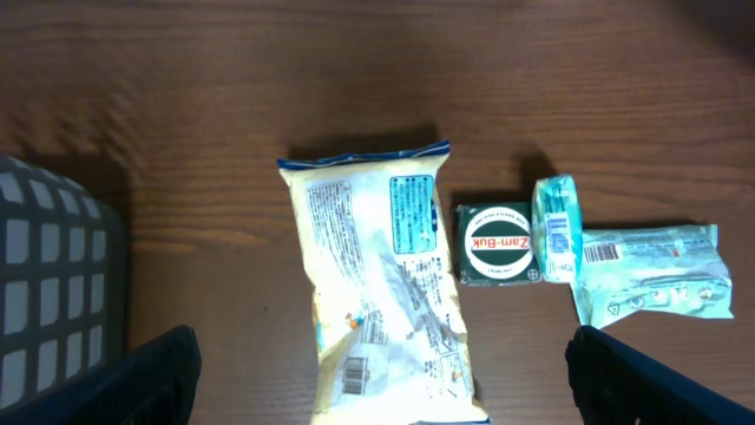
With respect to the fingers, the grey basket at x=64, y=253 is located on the left.
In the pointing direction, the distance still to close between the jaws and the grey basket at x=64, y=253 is 12.8cm.
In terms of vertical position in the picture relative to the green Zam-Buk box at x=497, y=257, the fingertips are further down.
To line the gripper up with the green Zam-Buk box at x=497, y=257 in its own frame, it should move 9.1cm to the right and 8.9cm down.
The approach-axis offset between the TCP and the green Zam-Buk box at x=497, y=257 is 18.0cm.
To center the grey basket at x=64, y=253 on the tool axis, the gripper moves 19.5cm to the left and 5.3cm down.
